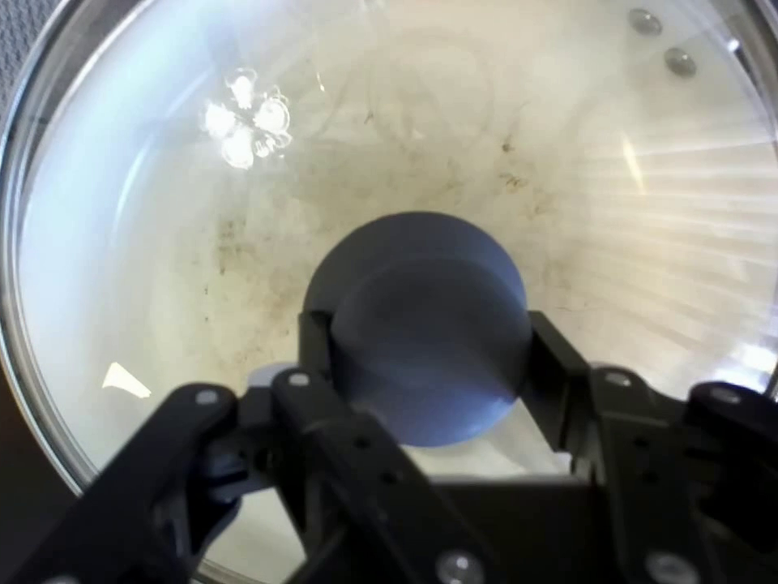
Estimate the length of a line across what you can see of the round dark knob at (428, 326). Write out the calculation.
True size ≈ 6.3 cm
Opposite edges: (332, 250), (517, 397)
Size in pixels = √((517 - 332)² + (397 - 250)²) = 236 px
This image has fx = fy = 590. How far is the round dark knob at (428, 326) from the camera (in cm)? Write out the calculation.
Distance from the camera = focal length · true size / size in pixels = 590 · 6.3 / 236 = 15.8 cm
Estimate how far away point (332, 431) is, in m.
0.099
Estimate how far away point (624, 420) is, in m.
0.104
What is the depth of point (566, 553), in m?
0.083
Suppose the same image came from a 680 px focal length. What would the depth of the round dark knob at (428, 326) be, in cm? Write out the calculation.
Distance from the camera = focal length · true size / size in pixels = 680 · 6.3 / 236 = 18.2 cm
